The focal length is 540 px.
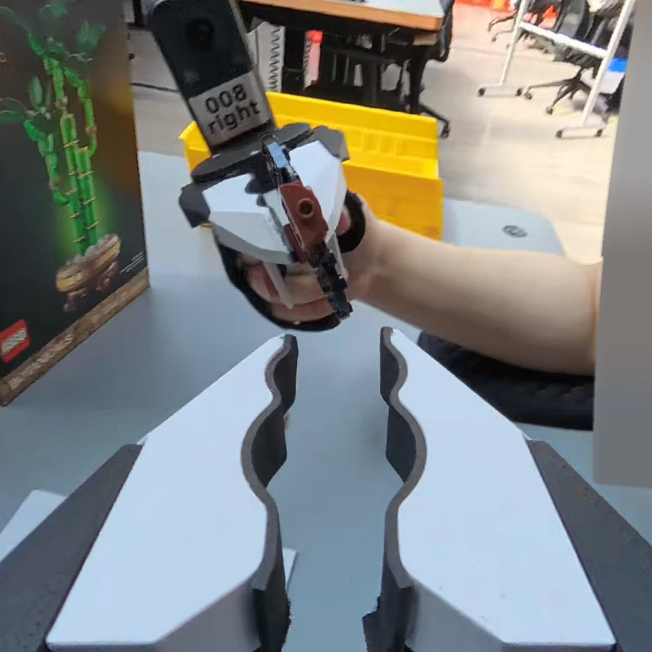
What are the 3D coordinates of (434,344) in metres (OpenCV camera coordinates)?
(0.100, 0.020, 0.486)

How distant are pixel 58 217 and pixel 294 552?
0.288 m

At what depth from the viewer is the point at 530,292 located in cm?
42.6

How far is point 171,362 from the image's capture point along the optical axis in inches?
18.16

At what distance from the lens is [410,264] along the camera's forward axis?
396 millimetres

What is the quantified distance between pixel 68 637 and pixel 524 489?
6.6cm

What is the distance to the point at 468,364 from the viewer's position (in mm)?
468

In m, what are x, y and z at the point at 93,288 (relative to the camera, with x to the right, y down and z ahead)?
(-0.193, -0.027, 0.461)

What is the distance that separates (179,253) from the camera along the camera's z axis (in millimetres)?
603

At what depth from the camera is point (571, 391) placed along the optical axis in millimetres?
453

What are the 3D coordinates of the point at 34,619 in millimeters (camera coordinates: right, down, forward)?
(-36, 37, 64)

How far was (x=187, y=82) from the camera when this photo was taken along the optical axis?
0.307m

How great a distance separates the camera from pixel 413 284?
400 mm

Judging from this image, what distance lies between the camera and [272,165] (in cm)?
16.9
